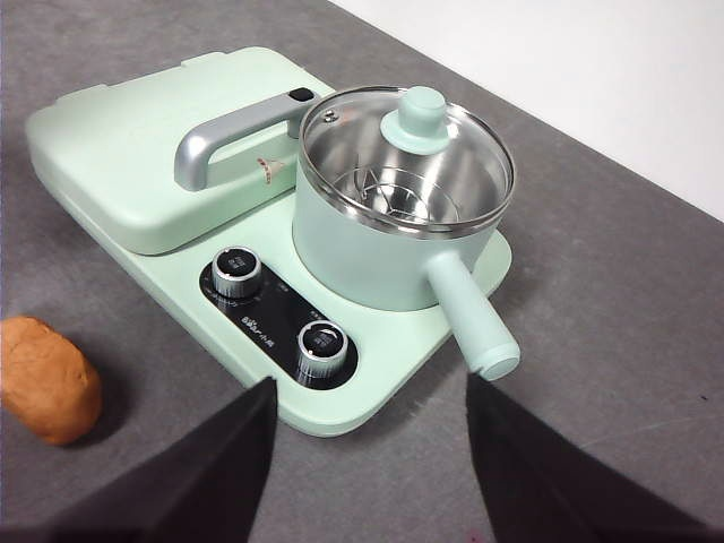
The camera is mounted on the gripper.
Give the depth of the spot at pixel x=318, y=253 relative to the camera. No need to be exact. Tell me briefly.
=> From the lens, the spot at pixel x=318, y=253 is about 0.37 metres away.
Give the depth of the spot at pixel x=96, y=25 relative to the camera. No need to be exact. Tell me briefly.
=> From the lens, the spot at pixel x=96, y=25 is about 0.64 metres away.
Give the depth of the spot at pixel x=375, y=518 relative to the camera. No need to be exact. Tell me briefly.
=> From the lens, the spot at pixel x=375, y=518 is about 0.34 metres away.
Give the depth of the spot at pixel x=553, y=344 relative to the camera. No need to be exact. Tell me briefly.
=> From the lens, the spot at pixel x=553, y=344 is about 0.46 metres away.
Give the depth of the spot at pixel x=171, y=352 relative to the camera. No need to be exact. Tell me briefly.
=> From the lens, the spot at pixel x=171, y=352 is about 0.38 metres away.
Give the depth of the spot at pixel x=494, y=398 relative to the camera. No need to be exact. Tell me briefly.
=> From the lens, the spot at pixel x=494, y=398 is about 0.11 metres away.
